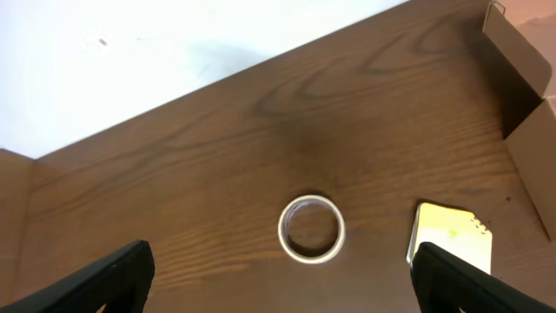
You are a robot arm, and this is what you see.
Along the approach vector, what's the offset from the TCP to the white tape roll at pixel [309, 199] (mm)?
262 mm
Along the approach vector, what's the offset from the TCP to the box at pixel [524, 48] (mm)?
256 mm
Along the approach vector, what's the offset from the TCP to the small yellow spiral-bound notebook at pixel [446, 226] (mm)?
200 mm
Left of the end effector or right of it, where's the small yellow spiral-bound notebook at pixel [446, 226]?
right
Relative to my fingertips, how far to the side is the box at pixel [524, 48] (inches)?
10.5 in right
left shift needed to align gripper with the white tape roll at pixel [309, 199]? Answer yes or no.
no
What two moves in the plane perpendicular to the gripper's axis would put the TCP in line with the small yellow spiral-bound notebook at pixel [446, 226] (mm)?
204 mm right, 155 mm down
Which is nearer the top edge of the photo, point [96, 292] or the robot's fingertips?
the robot's fingertips
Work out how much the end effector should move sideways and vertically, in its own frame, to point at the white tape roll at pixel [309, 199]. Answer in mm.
42 mm right, 158 mm down
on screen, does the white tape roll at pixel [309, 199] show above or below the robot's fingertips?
above
